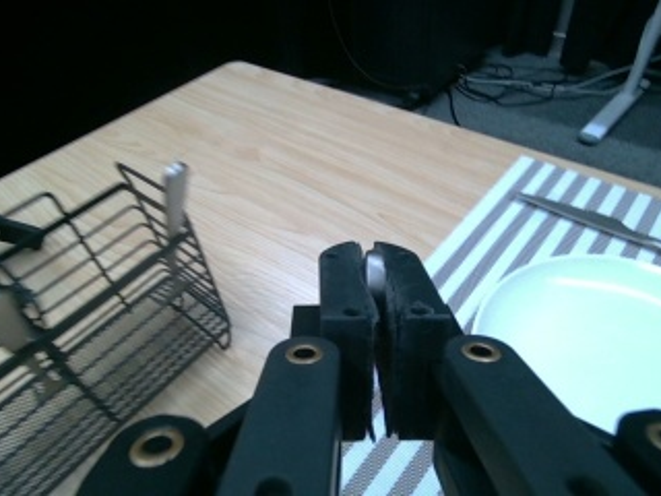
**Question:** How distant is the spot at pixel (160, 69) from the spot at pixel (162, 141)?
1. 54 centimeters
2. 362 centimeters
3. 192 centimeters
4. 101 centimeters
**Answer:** 4.

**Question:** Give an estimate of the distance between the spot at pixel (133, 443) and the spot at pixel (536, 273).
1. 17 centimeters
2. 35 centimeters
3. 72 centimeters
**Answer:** 2.

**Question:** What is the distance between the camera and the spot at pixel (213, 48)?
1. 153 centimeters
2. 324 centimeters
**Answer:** 1.

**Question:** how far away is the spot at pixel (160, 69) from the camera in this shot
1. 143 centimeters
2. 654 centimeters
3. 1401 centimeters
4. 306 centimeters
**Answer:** 1.

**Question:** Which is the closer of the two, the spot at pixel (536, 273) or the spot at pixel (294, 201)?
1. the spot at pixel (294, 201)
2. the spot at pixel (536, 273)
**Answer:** 2.

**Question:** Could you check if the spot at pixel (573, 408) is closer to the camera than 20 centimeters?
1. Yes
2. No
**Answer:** 2.

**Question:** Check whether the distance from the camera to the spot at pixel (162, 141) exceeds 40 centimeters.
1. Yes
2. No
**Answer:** 1.

